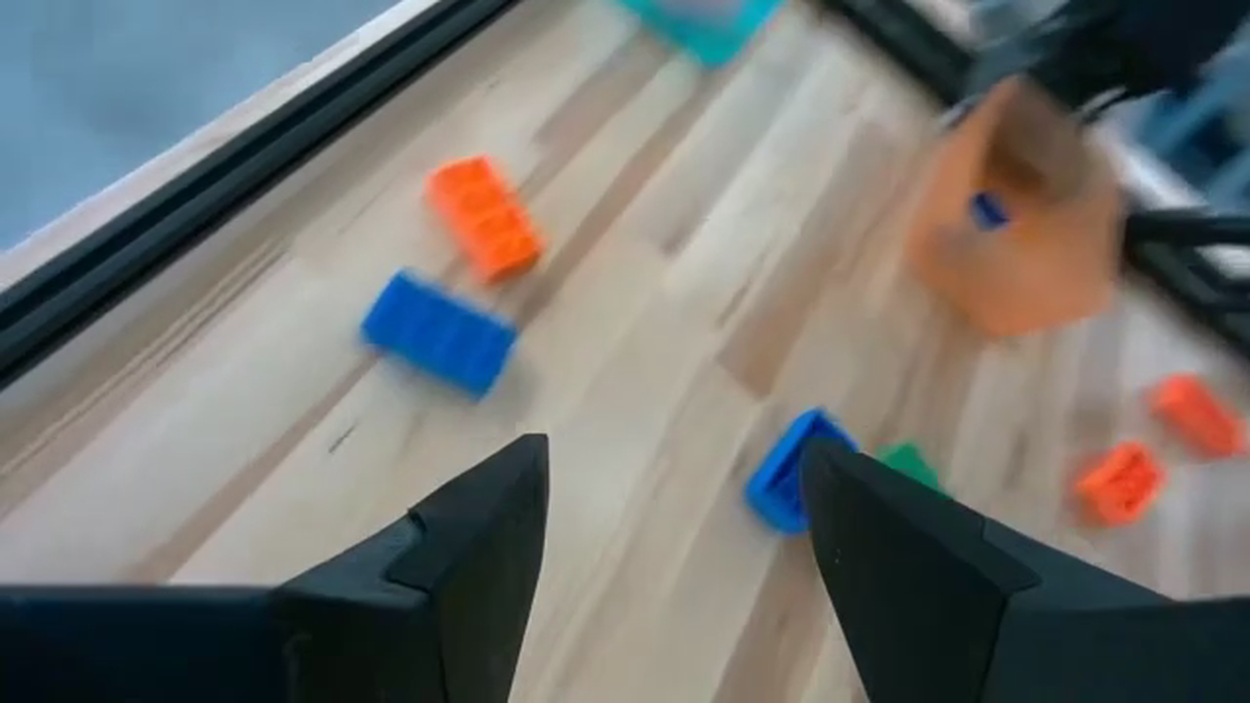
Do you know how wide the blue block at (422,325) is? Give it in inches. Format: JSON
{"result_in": 1.4}
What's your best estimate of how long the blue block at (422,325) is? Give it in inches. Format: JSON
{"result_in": 2.5}
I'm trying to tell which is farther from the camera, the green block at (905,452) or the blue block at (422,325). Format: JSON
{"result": "green block"}
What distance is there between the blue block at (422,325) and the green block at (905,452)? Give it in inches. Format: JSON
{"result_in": 10.7}
